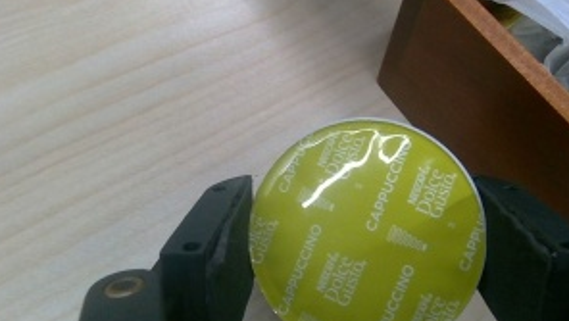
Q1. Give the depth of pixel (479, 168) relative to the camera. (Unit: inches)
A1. ~4.9 in

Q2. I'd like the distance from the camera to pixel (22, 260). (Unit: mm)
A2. ~126 mm

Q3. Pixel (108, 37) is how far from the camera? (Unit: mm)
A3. ~161 mm

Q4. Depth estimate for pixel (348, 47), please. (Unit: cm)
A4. ~16.2 cm

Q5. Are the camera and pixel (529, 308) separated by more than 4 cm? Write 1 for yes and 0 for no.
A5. 1

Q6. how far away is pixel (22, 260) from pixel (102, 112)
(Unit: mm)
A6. ~52 mm

